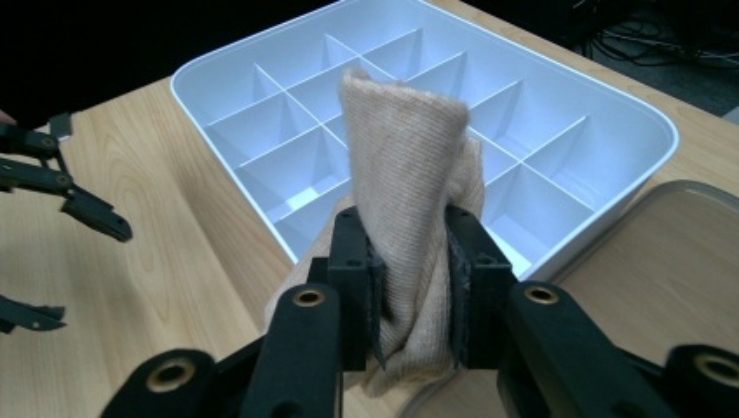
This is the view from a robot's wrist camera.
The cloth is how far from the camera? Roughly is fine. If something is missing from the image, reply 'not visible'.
0.07 meters
